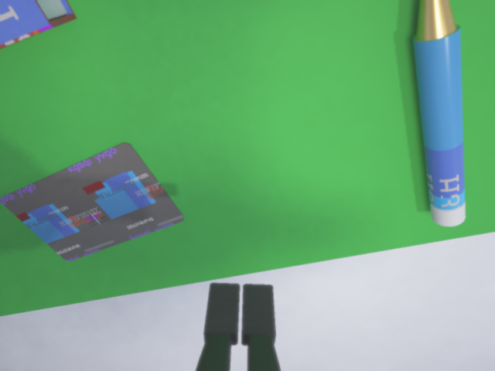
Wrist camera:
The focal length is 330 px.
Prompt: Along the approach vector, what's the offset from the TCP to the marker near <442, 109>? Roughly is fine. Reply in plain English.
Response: About 0.05m, forward only.

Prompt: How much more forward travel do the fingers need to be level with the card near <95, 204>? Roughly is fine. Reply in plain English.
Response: Around 0.06m forward.

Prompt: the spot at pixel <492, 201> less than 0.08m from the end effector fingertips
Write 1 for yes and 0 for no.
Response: 0

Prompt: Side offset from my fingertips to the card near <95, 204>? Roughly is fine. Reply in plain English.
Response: 0.08m to the left to line up with the card near <95, 204>.

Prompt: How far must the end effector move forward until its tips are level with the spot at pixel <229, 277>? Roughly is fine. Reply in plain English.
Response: 0.06m or so.

